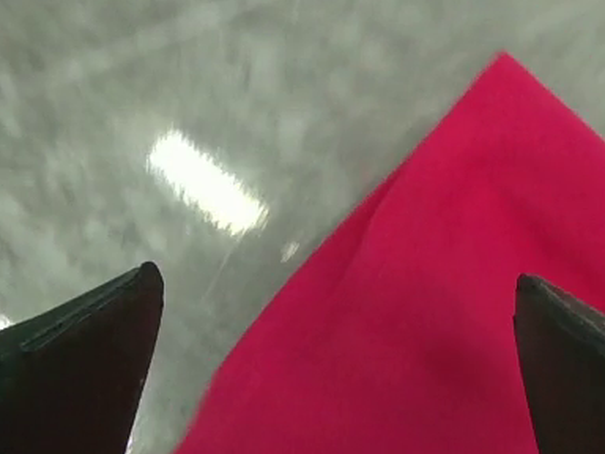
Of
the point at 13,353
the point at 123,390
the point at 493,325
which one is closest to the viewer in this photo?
the point at 13,353

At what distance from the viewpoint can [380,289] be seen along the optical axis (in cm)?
30.1

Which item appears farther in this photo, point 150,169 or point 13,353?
point 150,169

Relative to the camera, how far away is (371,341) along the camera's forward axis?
0.301 m

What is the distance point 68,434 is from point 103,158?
0.212 m

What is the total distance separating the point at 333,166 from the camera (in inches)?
12.24

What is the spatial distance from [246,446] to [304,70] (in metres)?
0.186

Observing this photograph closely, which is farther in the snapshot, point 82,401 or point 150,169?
point 150,169

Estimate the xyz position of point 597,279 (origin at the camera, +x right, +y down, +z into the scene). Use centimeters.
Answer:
(15.0, 2.7, 30.0)

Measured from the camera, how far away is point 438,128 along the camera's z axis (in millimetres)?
313

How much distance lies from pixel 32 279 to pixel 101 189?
5.2 centimetres

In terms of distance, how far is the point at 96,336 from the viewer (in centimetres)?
11.9

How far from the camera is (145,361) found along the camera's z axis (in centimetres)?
14.8

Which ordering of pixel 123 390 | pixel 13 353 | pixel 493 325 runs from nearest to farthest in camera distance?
pixel 13 353 → pixel 123 390 → pixel 493 325

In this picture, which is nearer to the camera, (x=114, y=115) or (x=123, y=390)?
(x=123, y=390)

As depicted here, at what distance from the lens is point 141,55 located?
1.002 feet

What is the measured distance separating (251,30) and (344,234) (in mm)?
112

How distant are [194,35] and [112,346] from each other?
0.710ft

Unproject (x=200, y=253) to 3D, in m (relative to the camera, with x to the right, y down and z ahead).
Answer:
(-0.049, 0.013, 0.305)

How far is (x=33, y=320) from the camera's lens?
115mm

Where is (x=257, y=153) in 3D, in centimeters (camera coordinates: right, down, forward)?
(-2.2, -3.6, 30.8)

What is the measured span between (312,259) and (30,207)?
135 mm

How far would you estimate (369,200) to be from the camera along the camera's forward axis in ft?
1.020
